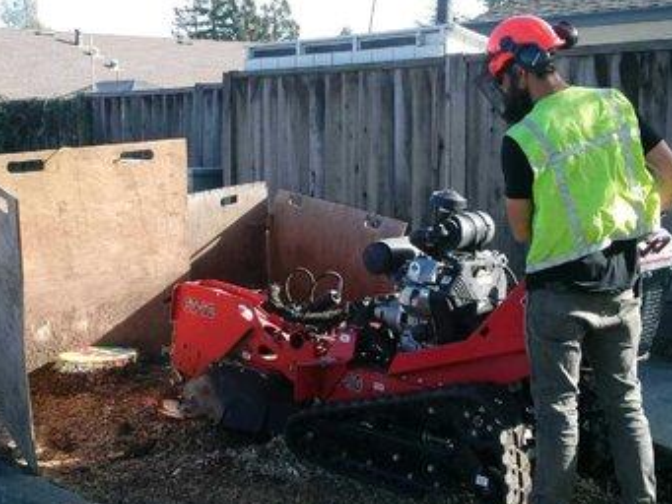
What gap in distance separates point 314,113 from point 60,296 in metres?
3.78

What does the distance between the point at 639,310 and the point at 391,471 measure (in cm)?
132

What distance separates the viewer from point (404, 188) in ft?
28.4

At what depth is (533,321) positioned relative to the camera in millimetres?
3908

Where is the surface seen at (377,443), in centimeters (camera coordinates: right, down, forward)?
(18, 86, 473)

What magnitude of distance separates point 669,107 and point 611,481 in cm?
314

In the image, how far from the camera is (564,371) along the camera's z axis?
3.86m

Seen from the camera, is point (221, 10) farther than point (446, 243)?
Yes

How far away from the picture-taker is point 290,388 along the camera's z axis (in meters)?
5.27

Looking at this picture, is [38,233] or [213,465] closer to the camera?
[213,465]

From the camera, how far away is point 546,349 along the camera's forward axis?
3873 millimetres

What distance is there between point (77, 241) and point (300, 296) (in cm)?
141

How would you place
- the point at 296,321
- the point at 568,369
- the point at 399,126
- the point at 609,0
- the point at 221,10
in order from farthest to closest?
the point at 221,10 > the point at 609,0 > the point at 399,126 > the point at 296,321 > the point at 568,369

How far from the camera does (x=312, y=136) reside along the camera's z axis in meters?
9.33

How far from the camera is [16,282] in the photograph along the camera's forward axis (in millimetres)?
4709

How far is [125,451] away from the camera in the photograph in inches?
210

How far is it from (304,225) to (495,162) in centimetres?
187

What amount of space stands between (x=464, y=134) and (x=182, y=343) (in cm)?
333

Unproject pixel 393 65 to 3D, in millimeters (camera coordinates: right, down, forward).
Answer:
(458, -1498, 8567)

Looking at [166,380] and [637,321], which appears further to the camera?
[166,380]

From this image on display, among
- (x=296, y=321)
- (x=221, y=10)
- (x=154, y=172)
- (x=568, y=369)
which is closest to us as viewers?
(x=568, y=369)

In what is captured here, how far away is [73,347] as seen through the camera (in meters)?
6.25

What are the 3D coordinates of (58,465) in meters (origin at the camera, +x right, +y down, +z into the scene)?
(-1.37, 1.05, 5.15)
